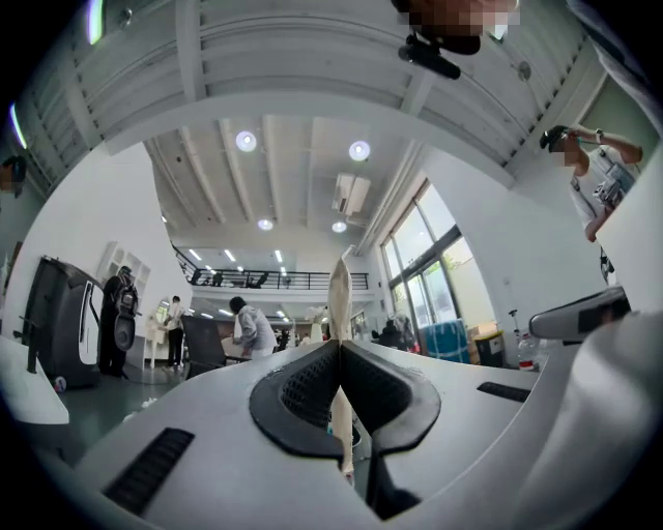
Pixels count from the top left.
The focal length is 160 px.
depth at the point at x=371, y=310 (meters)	6.43
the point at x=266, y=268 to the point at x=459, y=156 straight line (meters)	7.51
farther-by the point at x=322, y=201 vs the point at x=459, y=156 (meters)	4.65
